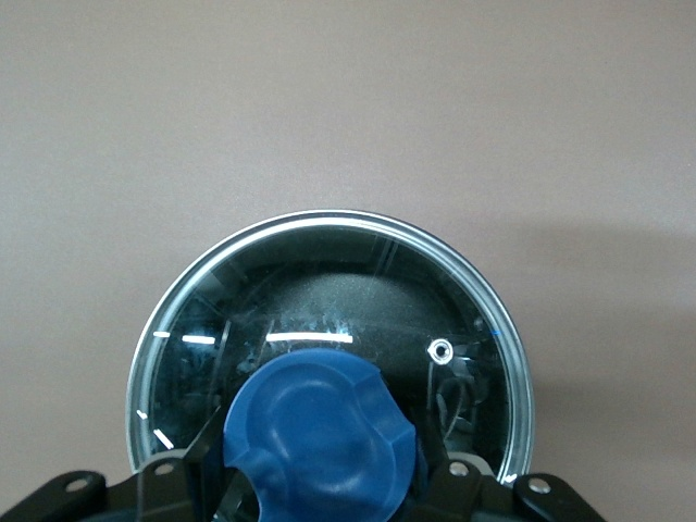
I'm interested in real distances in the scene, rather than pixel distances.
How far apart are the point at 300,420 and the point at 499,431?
0.098m

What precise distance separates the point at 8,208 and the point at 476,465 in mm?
320

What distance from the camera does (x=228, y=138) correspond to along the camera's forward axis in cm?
27.7

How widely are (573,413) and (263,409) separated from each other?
21.5cm

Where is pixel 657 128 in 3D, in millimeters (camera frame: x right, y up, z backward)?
(200, 90, -273)

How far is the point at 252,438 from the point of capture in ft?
0.434

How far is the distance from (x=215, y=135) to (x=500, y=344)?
21.7 centimetres

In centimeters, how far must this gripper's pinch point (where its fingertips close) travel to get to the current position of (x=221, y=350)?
6.2

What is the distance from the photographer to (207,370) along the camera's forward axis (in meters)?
0.190

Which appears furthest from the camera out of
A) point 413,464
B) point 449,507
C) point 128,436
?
point 128,436

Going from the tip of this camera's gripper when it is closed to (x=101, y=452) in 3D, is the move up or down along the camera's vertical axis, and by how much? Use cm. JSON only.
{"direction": "down", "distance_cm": 5.6}

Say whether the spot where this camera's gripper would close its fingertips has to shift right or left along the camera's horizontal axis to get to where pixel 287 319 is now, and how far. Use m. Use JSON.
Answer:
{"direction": "left", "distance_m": 0.020}

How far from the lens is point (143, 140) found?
27.7cm

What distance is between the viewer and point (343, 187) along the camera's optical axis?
27.3 centimetres

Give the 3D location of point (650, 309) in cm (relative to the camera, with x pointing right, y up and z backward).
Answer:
(19.0, -2.8, -26.5)

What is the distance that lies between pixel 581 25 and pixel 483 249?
16.5 cm

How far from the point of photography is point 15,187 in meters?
0.276

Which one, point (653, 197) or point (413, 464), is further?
point (653, 197)

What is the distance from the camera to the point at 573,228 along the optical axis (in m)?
0.270

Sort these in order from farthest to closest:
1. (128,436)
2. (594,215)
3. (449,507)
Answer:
(594,215)
(128,436)
(449,507)

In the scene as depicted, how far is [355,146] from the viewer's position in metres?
0.275

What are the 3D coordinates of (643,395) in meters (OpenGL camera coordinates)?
(0.183, -0.081, -0.262)

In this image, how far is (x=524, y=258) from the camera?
10.58 inches

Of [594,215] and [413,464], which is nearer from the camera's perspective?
[413,464]

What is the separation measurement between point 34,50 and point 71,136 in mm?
65

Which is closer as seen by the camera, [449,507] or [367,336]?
[449,507]

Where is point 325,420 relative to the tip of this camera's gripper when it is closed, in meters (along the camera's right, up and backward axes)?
(0.002, 0.012, 0.027)
